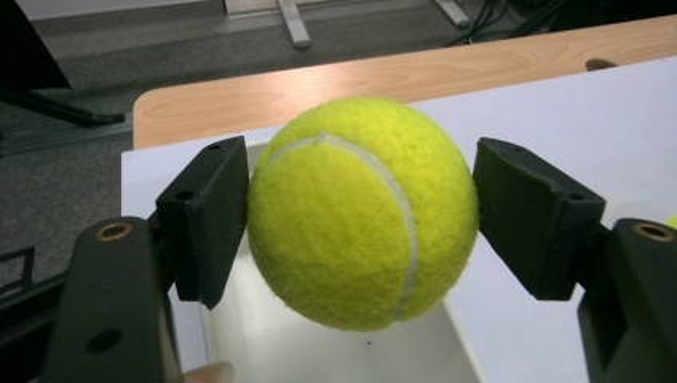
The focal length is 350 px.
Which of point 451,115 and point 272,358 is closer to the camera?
point 272,358

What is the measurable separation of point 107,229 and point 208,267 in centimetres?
2.2

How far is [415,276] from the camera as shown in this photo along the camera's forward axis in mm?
87

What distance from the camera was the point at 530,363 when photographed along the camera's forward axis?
0.216 meters

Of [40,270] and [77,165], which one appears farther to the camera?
[77,165]

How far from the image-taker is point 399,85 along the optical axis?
0.389 m

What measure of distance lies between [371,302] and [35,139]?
1422mm

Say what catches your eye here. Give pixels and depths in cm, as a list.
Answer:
- held ball [363,211]: 8.3 cm

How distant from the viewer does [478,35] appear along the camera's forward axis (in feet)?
5.416

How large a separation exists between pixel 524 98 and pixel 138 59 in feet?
4.881

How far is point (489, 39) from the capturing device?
1631mm

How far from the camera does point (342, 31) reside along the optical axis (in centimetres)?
157.7

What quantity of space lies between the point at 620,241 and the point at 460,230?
3.3cm

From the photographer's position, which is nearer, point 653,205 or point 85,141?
point 653,205

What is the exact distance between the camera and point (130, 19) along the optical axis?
151.6cm

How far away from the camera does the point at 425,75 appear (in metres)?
0.401

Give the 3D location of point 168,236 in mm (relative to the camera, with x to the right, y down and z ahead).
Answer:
(-37, 10, 76)

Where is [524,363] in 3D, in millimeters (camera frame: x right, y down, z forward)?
(118, 109, 216)
